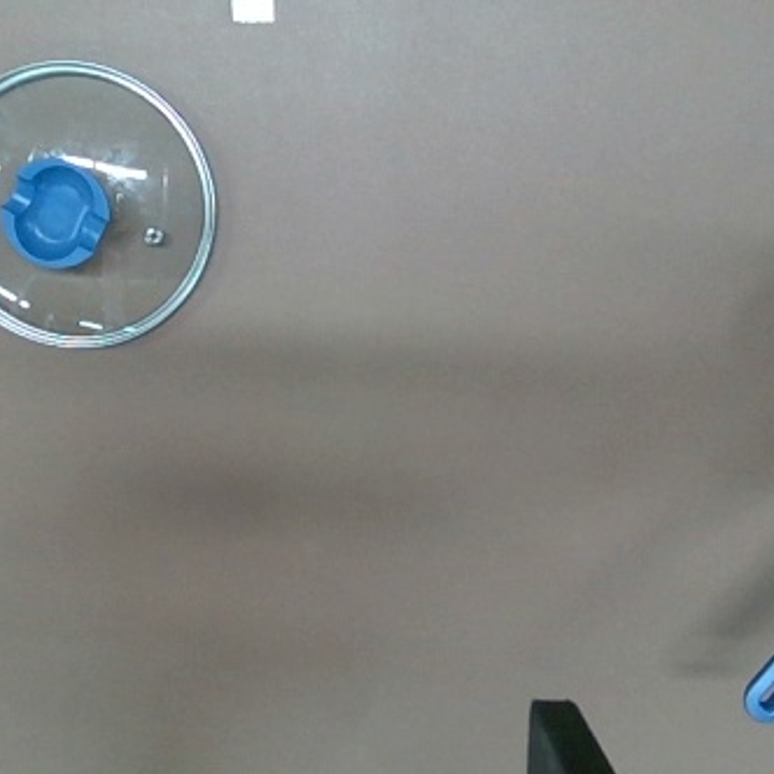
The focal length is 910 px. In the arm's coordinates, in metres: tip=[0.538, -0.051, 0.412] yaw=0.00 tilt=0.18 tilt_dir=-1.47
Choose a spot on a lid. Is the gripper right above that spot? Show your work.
Lid: at (152, 245)
Spot straight below the gripper: (294, 295)
Gap right in the picture: about -0.086 m
Gap up in the picture: about 0.033 m
Picture right, in the arm's axes = (cos(yaw), sin(yaw)) = (cos(0.00), sin(0.00)) = (1.000, 0.000)
Picture up, in the arm's axes = (-sin(yaw), cos(yaw)) = (0.000, 1.000)
Move = gap right * picture right + gap up * picture up = -0.086 * (1.000, 0.000) + 0.033 * (0.000, 1.000) = (-0.086, 0.033) m
Target = tip + move = (0.538, -0.051) + (-0.086, 0.033) = (0.452, -0.018) m
Distance to move = sqrt((-0.086)^2 + 0.033^2) = 0.092 m
Lined up (within 0.02 m)? 0.092 >= 0.02, so no
